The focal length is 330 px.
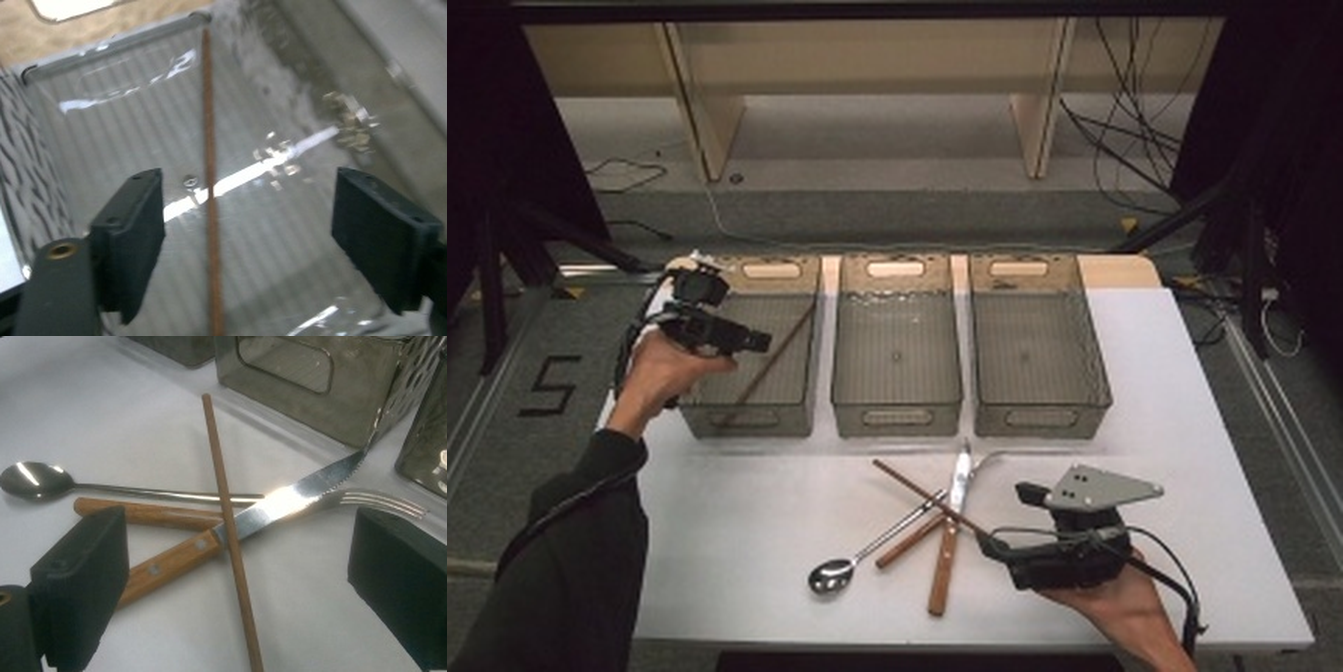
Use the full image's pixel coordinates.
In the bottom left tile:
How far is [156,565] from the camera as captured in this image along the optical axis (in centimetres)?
16.7

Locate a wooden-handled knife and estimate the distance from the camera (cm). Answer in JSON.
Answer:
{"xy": [282, 504], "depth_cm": 18.5}

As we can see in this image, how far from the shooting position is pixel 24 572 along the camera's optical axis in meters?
0.19

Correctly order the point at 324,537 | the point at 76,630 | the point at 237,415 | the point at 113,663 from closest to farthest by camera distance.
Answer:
the point at 76,630 → the point at 113,663 → the point at 324,537 → the point at 237,415

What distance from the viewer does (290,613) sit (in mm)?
163

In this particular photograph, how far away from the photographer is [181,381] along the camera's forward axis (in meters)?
0.31

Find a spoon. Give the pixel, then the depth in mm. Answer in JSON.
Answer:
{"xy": [36, 481], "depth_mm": 222}

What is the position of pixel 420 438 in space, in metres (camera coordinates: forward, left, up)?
(0.187, -0.110, 0.036)

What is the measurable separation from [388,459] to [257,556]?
0.382 ft

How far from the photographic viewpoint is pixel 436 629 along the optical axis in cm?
6.9

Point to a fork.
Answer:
[378, 502]

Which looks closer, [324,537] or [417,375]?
[324,537]

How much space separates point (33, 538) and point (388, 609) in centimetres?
20.1

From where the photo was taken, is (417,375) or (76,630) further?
(417,375)

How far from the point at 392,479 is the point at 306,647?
0.404 feet

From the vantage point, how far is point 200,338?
30.4cm

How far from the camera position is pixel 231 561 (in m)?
0.17

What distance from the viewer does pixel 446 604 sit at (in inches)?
2.66

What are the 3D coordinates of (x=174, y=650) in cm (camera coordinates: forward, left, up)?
(15.4, 2.4, -6.9)

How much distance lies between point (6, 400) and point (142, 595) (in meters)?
0.27
